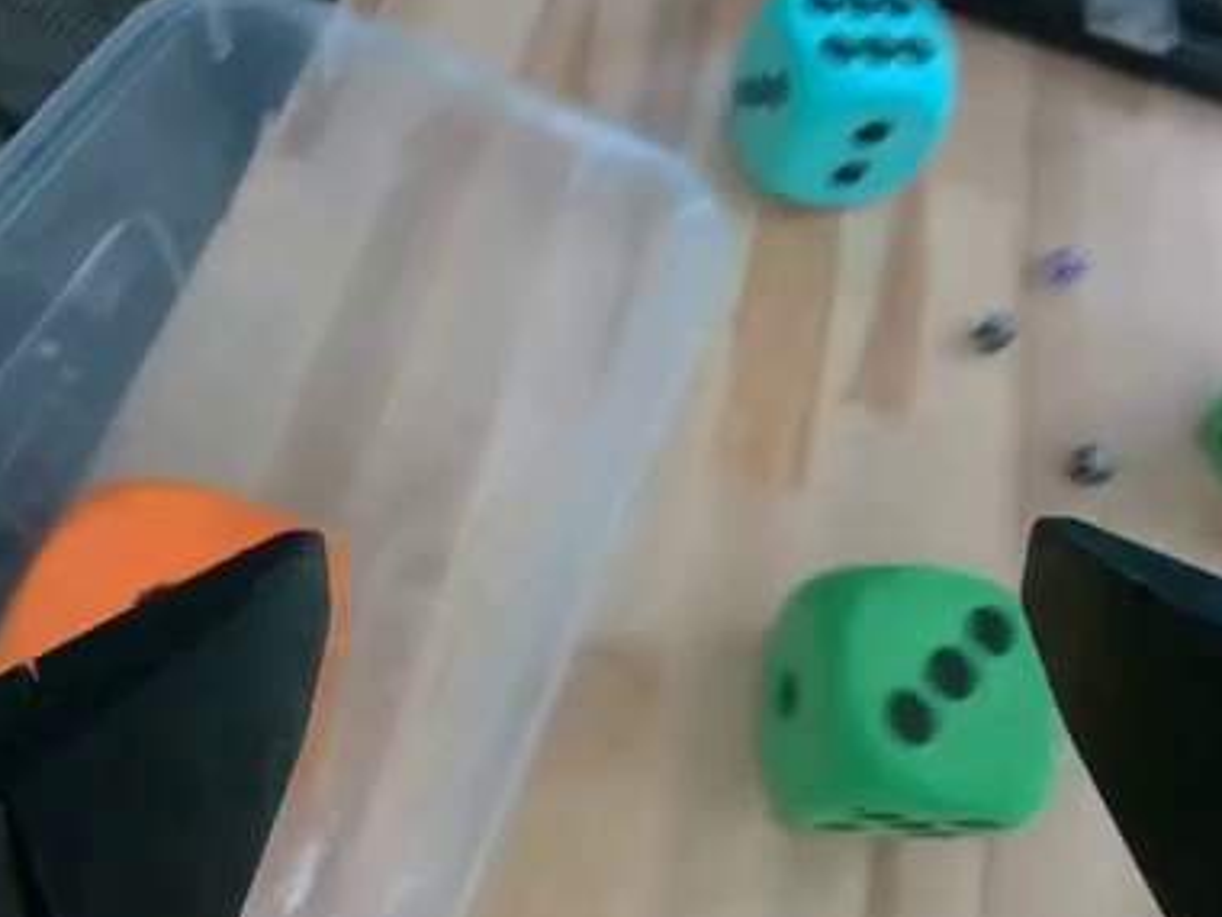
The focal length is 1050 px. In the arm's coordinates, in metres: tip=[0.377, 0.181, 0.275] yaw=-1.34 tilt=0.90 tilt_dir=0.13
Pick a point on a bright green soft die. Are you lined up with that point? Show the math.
Bright green soft die: at (911, 719)
Going straight down, the gripper lands at: (526, 888)
Error right in the image ≈ 0.112 m
Error up in the image ≈ 0.041 m
Image right, in the arm's axes = (cos(yaw), sin(yaw)) = (cos(-1.34), sin(-1.34)) = (0.229, -0.973)
Image up, in the arm's axes = (-sin(yaw), cos(yaw)) = (0.973, 0.229)
Move = error right · image right + error up · image up = 0.112 · (0.229, -0.973) + 0.041 · (0.973, 0.229) = (0.066, -0.100) m
New position = tip + move = (0.377, 0.181) + (0.066, -0.100) = (0.443, 0.081) m
Distance to move = √(0.066² + (-0.100)²) = 0.120 m
Lined up (within 0.02 m)? 0.120 ≥ 0.02, so no
